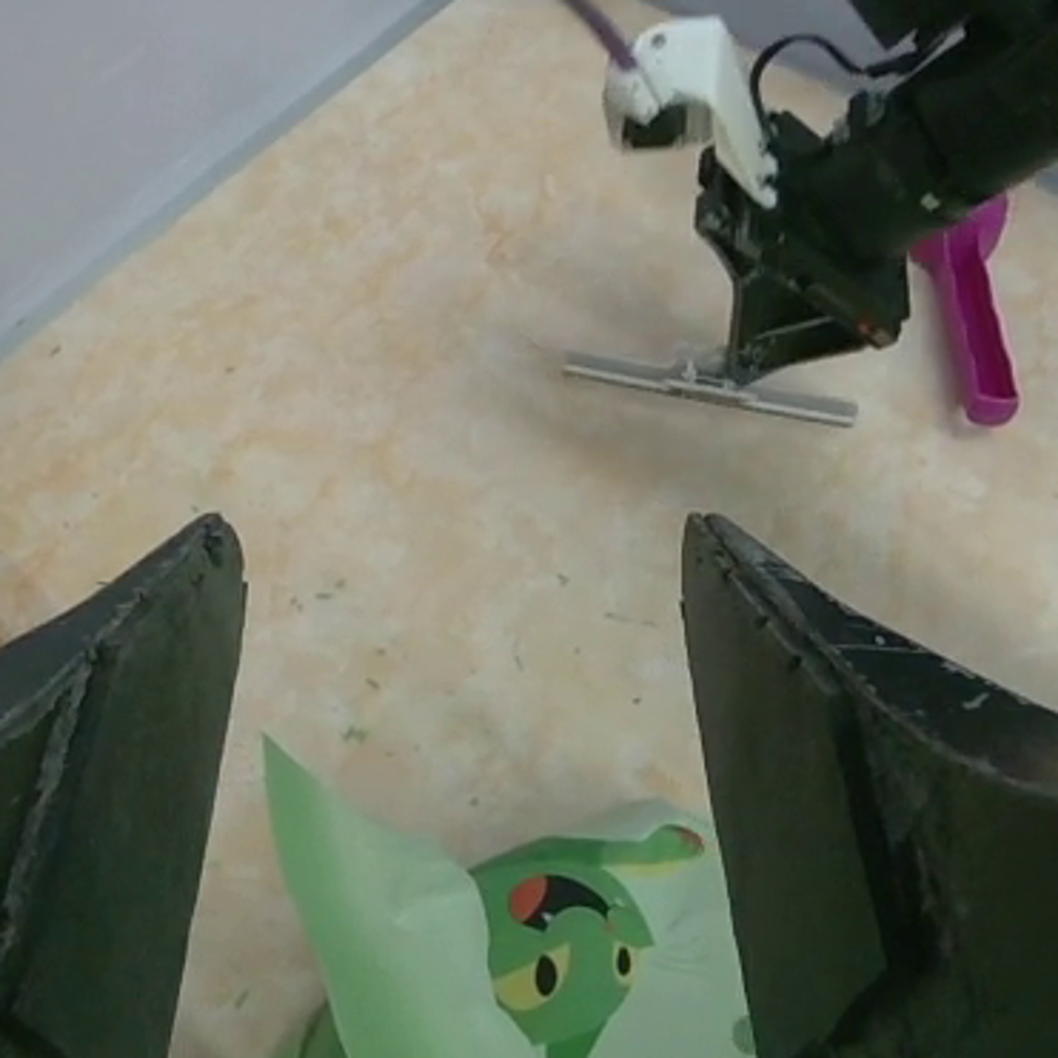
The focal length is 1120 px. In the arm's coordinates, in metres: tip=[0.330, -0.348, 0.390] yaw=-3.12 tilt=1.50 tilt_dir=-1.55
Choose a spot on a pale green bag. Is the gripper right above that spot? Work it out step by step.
Pale green bag: pixel (560, 962)
Going straight down, the gripper lands at: (539, 926)
Error right in the picture: about 0.006 m
Error up in the picture: about -0.011 m
Picture right, in the arm's axes = (cos(yaw), sin(yaw)) = (cos(-3.12), sin(-3.12)) = (-1.000, -0.022)
Picture up, in the arm's axes = (-sin(yaw), cos(yaw)) = (0.022, -1.000)
Move = error right * picture right + error up * picture up = 0.006 * (-1.000, -0.022) + (-0.011) * (0.022, -1.000) = (-0.006, 0.011) m
New position = tip + move = (0.330, -0.348) + (-0.006, 0.011) = (0.324, -0.337) m
Length of the move = sqrt((-0.006)^2 + 0.011^2) = 0.013 m
Lined up (within 0.02 m)? 0.013 < 0.02, so yes
